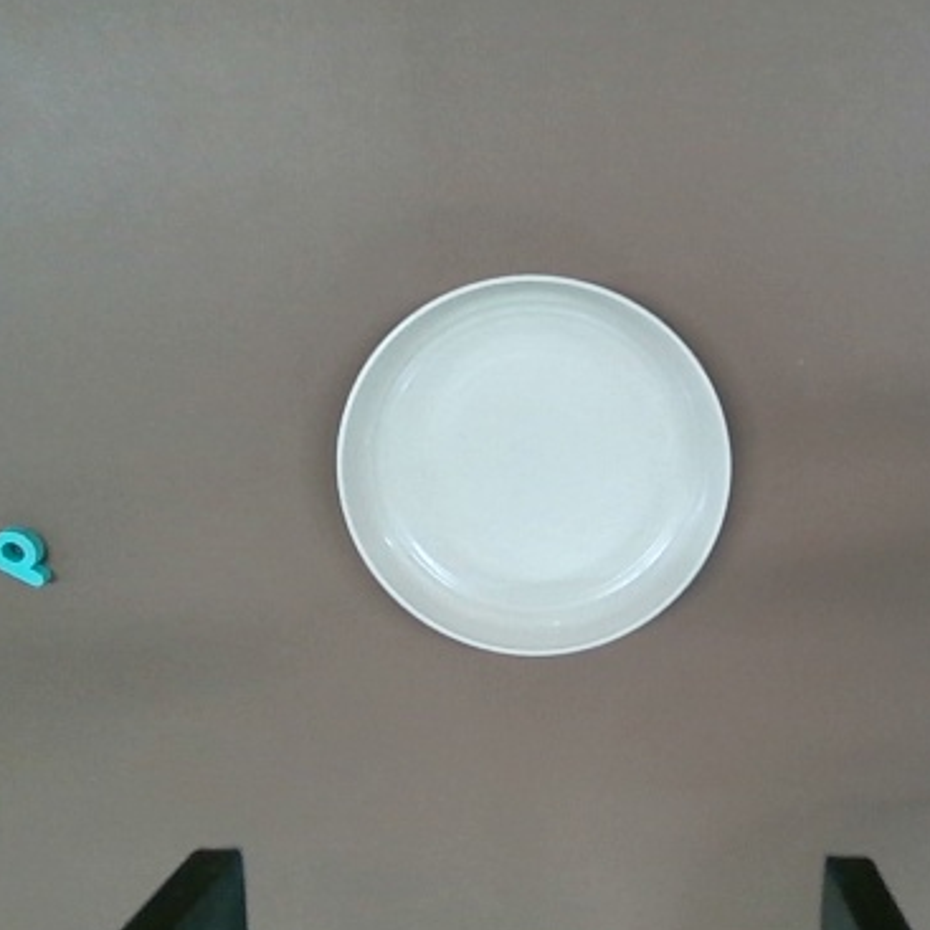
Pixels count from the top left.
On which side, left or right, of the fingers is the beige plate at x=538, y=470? left
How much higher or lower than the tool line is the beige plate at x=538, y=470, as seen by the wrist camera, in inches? up 1.8
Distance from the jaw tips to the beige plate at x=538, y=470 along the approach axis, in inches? 14.2
